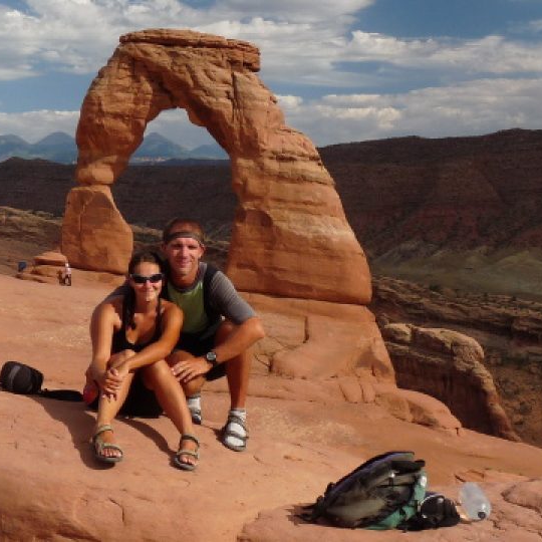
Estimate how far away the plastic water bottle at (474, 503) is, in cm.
450.4
